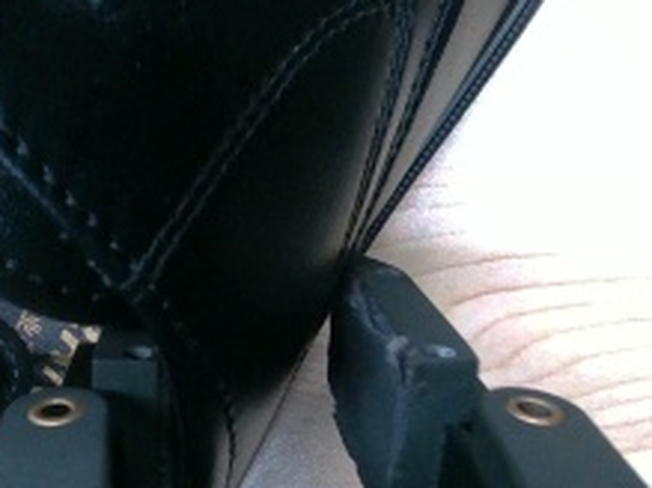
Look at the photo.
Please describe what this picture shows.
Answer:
The picture shows a close view of a shiny black item with stitched seams near the dark jaws of a gripper, with a pale wooden surface beneath.
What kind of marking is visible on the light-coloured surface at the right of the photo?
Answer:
The surface shows a curved, wavy wood grain.
So is the point at x=96, y=141 further from the camera than 0.1 metres, would you say? Answer yes or no.
Answer:
no
